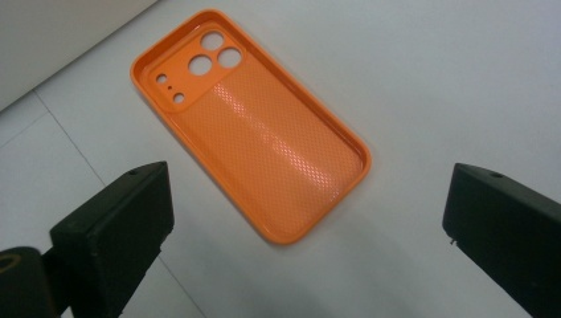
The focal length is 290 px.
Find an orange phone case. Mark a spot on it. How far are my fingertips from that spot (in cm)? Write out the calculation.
Where the fingertips would meet: at (302, 175), depth ≈ 11.2 cm
Orange phone case: at (285, 159), depth ≈ 17.1 cm
Ahead = object depth − fingertip depth = 17.1 − 11.2 = 5.9 cm
Right of the fingertips ≈ -0.6 cm
Down from the fingertips ≈ -0.6 cm
Distance = √(ahead² + right² + down²) = √(5.9² + (-0.6)² + (-0.6)²) = 6.0 cm
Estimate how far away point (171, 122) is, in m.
0.18
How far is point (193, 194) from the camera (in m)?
0.17
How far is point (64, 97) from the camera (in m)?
0.20
